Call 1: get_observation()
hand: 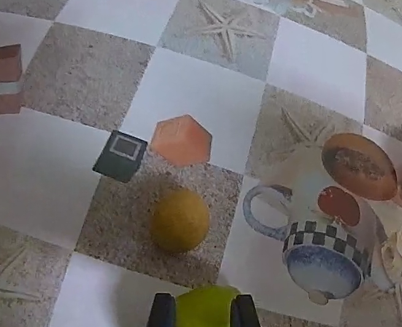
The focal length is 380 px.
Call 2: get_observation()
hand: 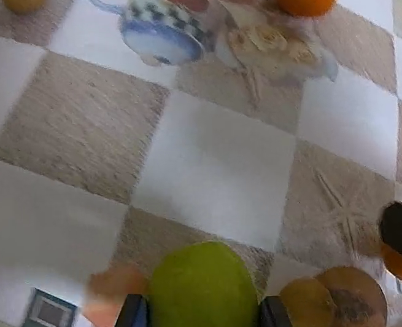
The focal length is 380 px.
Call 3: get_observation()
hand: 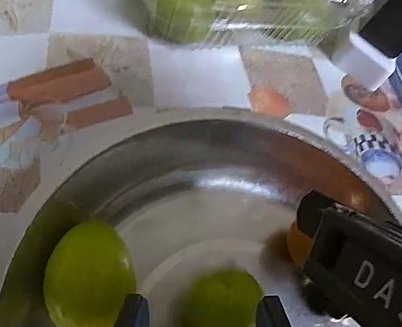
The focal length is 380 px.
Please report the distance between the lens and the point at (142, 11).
25.9 cm
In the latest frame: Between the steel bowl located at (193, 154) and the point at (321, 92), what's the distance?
13.6 cm
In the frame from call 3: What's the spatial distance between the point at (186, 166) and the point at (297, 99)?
11.4 cm
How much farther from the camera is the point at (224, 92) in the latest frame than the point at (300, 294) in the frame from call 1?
7.3 cm
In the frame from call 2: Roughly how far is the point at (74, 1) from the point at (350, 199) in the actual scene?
18.2 cm
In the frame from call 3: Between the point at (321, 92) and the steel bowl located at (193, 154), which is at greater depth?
the point at (321, 92)
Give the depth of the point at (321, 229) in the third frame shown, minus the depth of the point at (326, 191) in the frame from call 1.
-10.6 cm
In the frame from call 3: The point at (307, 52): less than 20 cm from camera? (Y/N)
N
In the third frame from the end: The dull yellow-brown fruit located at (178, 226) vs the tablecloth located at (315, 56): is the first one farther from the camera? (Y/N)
N
